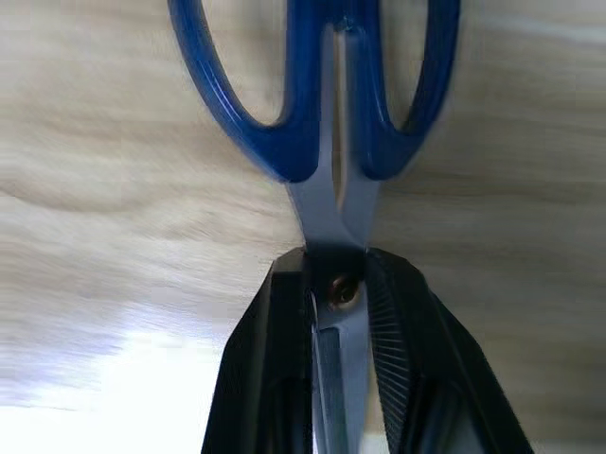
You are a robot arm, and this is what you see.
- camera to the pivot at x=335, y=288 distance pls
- roughly 100 mm
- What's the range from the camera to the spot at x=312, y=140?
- roughly 97 mm
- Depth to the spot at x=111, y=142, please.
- roughly 114 mm
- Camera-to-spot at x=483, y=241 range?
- roughly 118 mm
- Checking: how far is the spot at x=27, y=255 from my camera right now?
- roughly 113 mm
